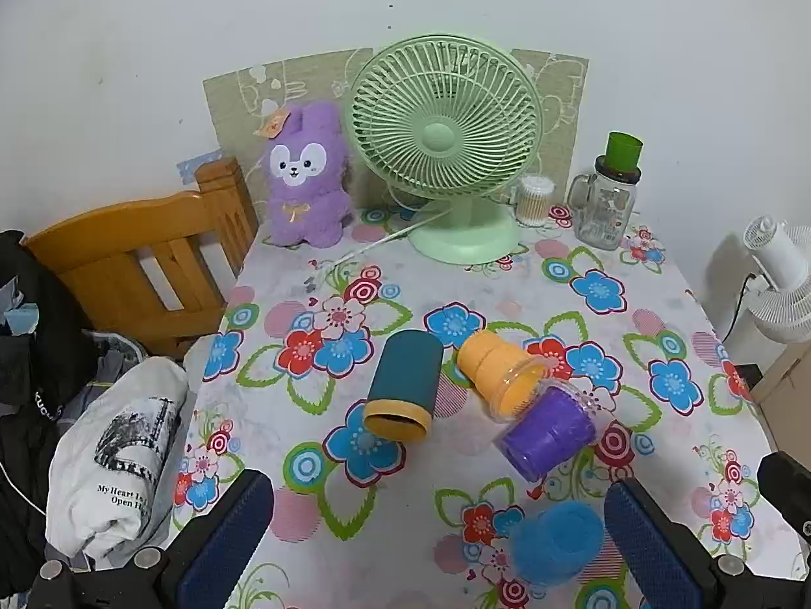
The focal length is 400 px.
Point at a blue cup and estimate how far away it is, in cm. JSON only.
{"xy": [556, 543], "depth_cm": 26.0}
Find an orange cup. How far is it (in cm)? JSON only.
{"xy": [499, 374], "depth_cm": 37.3}
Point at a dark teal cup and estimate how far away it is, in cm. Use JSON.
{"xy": [402, 386], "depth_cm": 37.1}
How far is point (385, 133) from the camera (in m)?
0.39
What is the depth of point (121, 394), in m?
0.56
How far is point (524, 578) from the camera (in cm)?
30.4
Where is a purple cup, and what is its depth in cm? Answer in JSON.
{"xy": [547, 436], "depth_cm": 33.8}
